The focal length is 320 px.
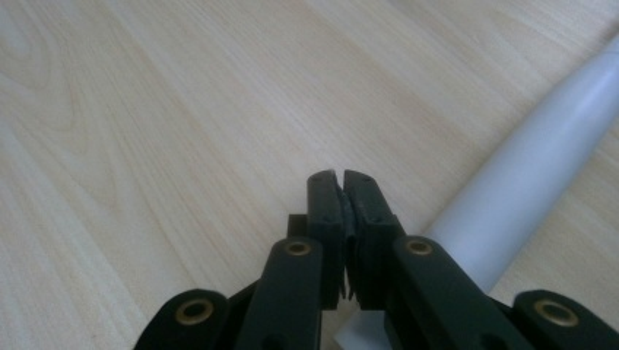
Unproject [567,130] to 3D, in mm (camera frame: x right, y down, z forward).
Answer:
(100, -17, 121)

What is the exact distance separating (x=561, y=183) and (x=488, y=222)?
0.04 metres

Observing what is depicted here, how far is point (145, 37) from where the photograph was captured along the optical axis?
0.521ft

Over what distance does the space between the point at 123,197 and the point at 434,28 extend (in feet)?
0.53

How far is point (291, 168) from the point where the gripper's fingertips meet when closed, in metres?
0.03

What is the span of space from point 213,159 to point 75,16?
0.12m

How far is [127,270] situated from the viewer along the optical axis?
0.12 metres

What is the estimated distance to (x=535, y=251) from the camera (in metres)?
0.12

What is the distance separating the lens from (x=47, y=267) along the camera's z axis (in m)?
0.12

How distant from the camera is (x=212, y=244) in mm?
119

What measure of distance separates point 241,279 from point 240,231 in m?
0.02

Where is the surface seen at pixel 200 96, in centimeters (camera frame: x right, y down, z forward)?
(-4.9, -3.6, 14.4)

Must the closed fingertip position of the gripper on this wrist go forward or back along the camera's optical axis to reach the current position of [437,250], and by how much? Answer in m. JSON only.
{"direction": "back", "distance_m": 0.044}

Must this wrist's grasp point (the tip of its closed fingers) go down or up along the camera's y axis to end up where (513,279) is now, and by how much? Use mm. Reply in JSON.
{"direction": "down", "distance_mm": 31}

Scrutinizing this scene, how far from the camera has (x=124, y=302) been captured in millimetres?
112

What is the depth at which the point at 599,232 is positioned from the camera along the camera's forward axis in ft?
0.39

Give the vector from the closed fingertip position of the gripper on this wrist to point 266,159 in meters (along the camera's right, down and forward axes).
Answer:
(-0.026, -0.013, 0.019)

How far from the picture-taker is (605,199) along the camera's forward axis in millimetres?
122

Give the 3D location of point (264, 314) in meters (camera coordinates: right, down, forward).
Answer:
(-0.007, 0.023, 0.052)

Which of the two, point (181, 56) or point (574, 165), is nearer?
point (574, 165)

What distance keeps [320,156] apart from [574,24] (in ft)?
0.47

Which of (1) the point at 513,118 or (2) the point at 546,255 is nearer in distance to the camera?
(2) the point at 546,255

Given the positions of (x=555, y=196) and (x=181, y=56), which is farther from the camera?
(x=181, y=56)

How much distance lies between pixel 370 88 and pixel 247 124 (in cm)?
5.8

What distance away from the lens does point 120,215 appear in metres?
0.12
